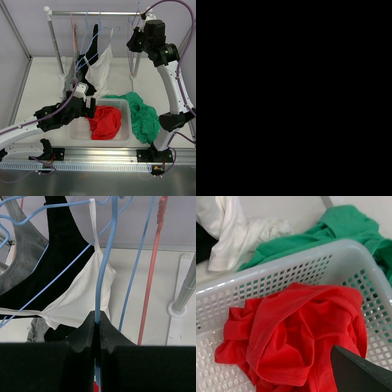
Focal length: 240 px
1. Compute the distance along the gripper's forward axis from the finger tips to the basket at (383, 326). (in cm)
14.4 centimetres
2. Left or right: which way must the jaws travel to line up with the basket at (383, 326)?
right
